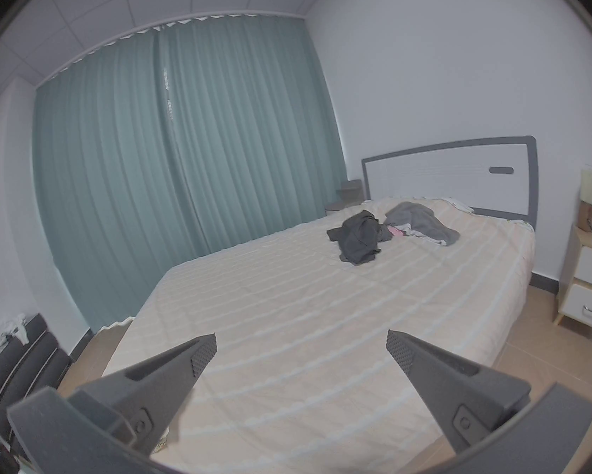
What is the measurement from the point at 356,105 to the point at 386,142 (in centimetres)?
52.1

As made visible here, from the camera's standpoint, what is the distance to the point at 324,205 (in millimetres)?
2069

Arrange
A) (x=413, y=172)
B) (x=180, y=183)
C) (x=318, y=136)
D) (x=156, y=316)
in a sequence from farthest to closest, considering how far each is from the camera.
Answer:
(x=318, y=136) → (x=180, y=183) → (x=413, y=172) → (x=156, y=316)

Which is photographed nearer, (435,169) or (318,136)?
(435,169)

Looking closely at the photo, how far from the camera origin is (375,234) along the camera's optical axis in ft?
2.46

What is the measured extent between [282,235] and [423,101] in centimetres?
144.3

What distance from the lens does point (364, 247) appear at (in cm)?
71.7

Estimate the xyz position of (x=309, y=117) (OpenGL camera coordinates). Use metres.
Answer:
(0.144, 1.275, -1.762)

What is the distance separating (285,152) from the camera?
1722mm

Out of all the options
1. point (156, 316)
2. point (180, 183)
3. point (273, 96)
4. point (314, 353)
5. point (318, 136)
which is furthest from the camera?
point (318, 136)

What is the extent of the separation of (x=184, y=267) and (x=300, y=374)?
47.74 inches

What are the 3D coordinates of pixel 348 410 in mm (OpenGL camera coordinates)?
(88, -285, -221)

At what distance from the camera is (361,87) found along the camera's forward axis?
1.36 metres

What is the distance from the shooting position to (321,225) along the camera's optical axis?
4.520 feet

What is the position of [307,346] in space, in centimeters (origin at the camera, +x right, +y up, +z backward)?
(2.8, -25.4, -38.5)

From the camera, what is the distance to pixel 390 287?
51.0 centimetres

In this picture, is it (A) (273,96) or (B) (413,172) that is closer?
(B) (413,172)

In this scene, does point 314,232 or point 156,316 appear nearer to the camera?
point 156,316

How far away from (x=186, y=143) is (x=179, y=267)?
1.05 m

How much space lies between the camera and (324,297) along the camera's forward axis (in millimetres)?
551

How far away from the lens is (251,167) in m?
1.64

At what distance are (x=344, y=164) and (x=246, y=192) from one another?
3.846ft

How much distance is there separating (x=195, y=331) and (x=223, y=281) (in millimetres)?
358
